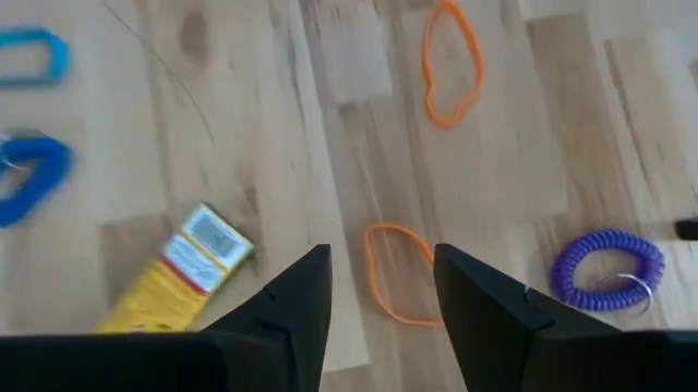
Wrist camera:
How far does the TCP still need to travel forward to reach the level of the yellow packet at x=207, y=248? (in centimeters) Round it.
6 centimeters.
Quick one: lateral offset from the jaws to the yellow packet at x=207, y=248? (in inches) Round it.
3 inches to the left.
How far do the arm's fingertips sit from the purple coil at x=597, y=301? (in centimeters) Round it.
15 centimeters.
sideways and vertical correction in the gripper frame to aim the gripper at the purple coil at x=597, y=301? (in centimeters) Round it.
12 centimeters to the right / 6 centimeters down.
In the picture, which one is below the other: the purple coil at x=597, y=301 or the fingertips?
The purple coil at x=597, y=301.
